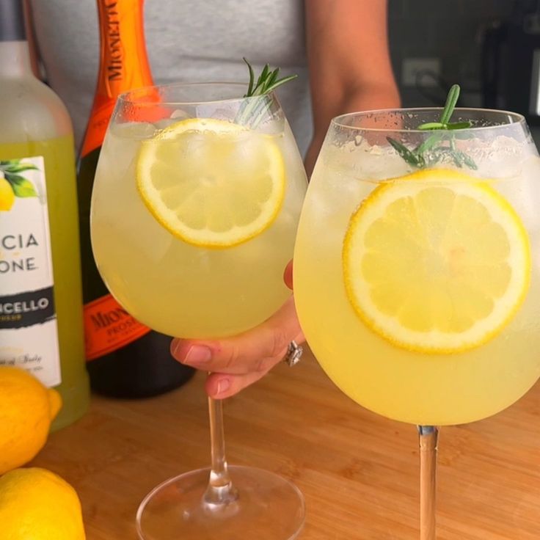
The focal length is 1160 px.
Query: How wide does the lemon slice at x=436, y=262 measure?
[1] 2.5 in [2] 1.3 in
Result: 1
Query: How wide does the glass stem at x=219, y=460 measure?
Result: 0.3 in
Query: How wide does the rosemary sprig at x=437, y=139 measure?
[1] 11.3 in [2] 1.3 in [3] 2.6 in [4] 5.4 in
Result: 2
